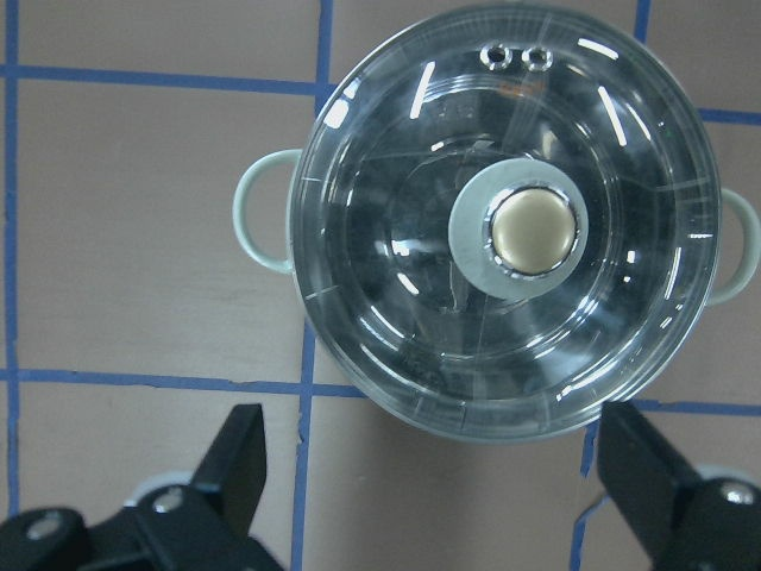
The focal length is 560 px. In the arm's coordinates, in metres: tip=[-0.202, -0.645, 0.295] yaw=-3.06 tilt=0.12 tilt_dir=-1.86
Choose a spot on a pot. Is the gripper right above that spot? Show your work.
Pot: pixel (345, 226)
Where the gripper would land: (397, 297)
Gap right in the picture ≈ -0.035 m
Gap up in the picture ≈ 0.057 m
Picture right, in the arm's axes = (cos(yaw), sin(yaw)) = (cos(-3.06), sin(-3.06)) = (-0.997, -0.082)
Picture up, in the arm's axes = (-sin(yaw), cos(yaw)) = (0.082, -0.997)
Move = gap right × picture right + gap up × picture up = -0.035 × (-0.997, -0.082) + 0.057 × (0.082, -0.997) = (0.040, -0.054) m
Goal = tip + move = (-0.202, -0.645) + (0.040, -0.054) = (-0.162, -0.699) m
Length of the move = √(0.040² + (-0.054)²) = 0.067 m
Lined up (within 0.02 m)? 0.067 ≥ 0.02, so no
